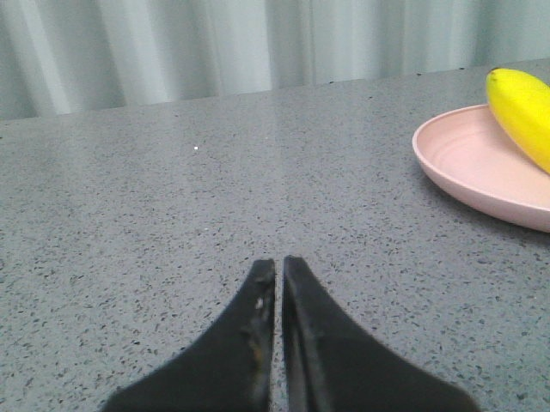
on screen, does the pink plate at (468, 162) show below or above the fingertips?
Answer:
above
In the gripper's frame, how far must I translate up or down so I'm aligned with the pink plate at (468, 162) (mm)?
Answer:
down by 24
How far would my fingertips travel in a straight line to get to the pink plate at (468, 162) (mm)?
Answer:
262
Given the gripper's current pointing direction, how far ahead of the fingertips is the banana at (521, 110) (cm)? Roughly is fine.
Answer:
20
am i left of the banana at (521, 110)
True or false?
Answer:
true
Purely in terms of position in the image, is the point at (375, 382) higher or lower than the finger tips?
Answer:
lower
